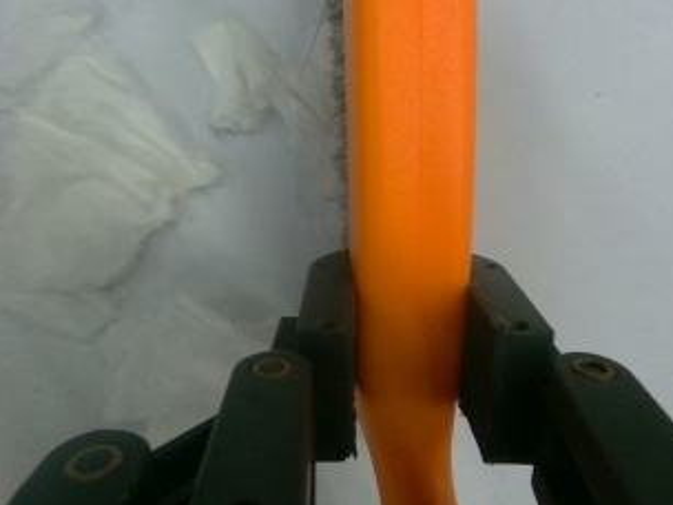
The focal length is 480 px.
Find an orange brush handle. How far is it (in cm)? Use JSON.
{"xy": [408, 36], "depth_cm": 8.0}
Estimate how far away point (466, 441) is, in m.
0.168
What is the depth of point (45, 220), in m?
0.137
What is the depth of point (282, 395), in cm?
6.5
